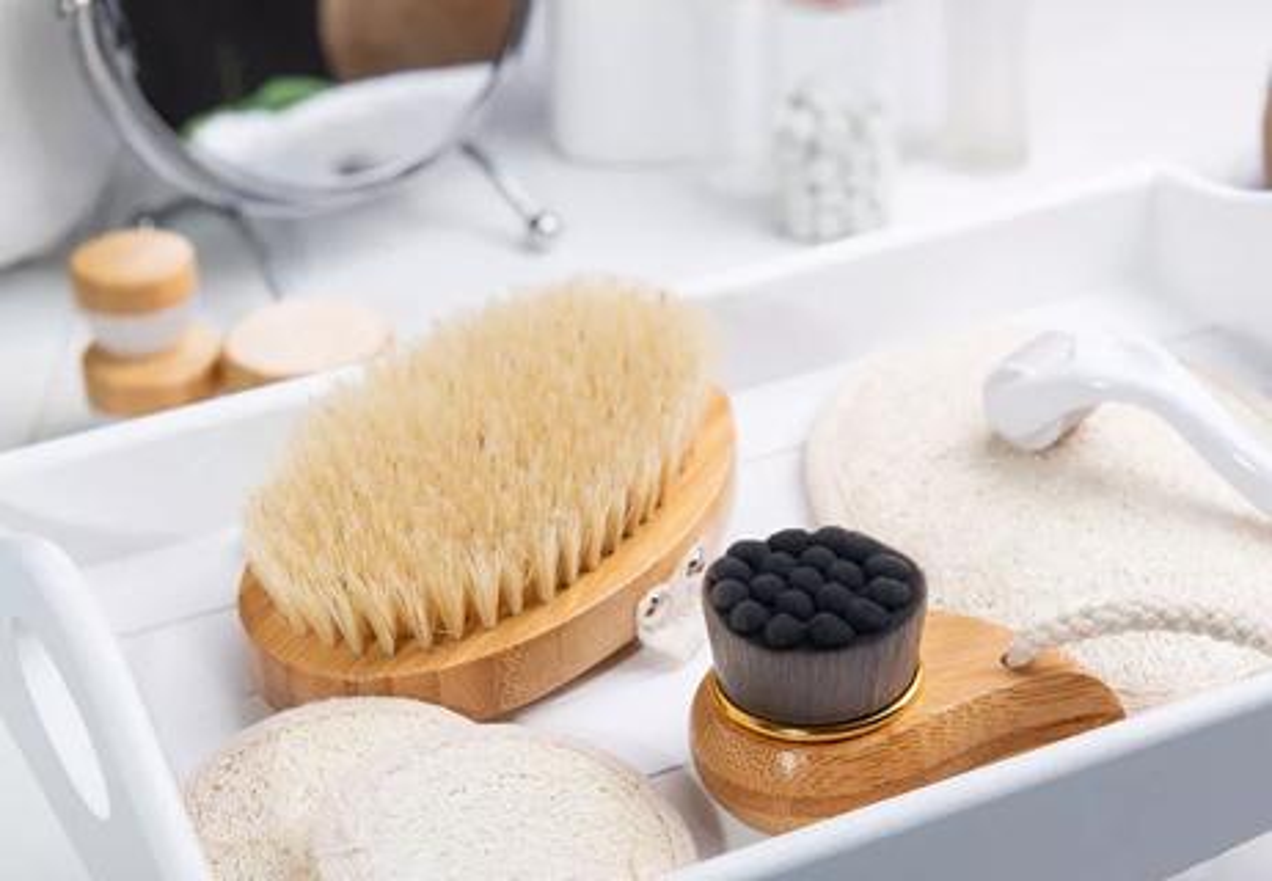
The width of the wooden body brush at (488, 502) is 8 cm.
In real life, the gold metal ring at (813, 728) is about 4 cm long.
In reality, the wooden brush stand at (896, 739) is 4 cm wide.
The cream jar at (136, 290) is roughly 3 cm across.
